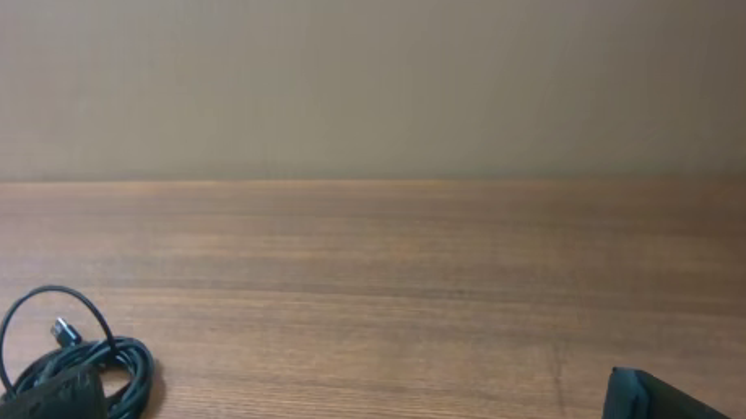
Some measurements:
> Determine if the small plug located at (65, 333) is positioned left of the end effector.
yes
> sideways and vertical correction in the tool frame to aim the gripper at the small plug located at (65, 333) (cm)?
left: 22.4 cm, down: 18.4 cm
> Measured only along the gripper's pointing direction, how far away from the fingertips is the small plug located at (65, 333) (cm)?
around 24.3 cm
